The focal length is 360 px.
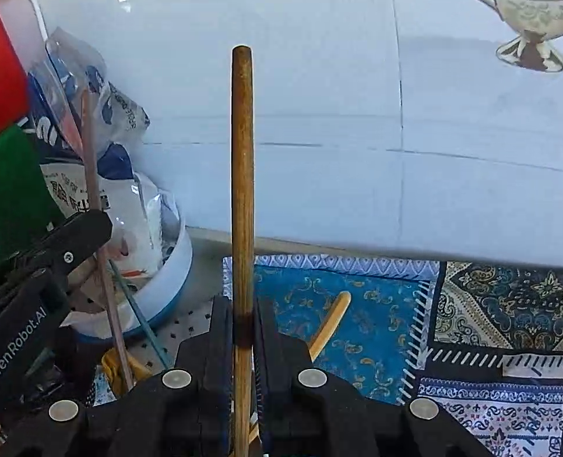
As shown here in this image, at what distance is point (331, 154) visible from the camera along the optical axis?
30.4 centimetres

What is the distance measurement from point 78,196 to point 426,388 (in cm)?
36.5

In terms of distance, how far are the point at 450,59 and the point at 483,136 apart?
66mm

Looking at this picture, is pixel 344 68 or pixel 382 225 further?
pixel 382 225

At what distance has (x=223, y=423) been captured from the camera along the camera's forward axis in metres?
0.071

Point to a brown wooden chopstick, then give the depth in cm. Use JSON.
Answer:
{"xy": [242, 185], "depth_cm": 9.8}

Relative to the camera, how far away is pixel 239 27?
242mm

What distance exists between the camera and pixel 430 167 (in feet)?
0.909

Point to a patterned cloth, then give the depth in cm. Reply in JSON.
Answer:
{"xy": [509, 360], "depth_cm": 29.5}

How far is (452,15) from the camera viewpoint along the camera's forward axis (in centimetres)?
18.5

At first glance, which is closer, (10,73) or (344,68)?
(344,68)

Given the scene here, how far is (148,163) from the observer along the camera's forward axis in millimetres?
395

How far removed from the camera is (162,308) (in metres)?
0.350

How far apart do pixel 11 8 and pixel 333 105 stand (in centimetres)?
38.4

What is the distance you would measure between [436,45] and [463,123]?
2.52 inches

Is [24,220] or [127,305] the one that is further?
[24,220]

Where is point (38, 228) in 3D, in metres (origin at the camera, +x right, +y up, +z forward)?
(-0.309, -0.002, 0.385)

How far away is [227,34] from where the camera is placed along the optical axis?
0.250 metres

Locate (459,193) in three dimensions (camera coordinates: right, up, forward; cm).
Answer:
(15.5, 2.9, 28.3)
